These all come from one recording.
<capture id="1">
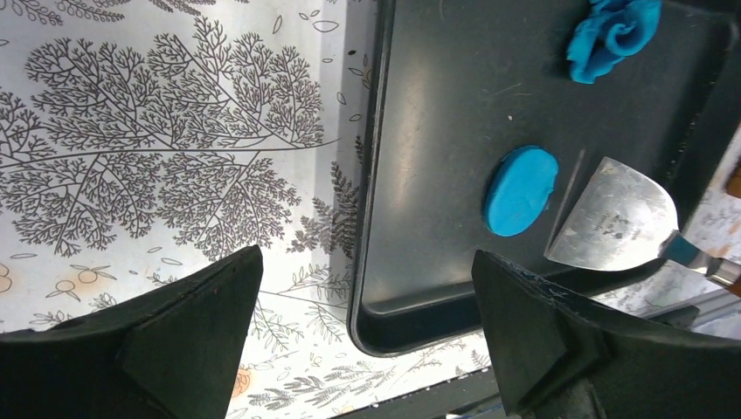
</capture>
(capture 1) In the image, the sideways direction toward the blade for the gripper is right.
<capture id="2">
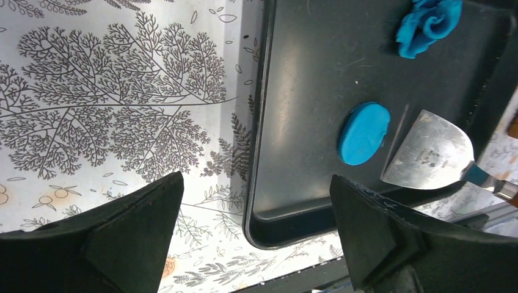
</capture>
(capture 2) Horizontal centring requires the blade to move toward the left.
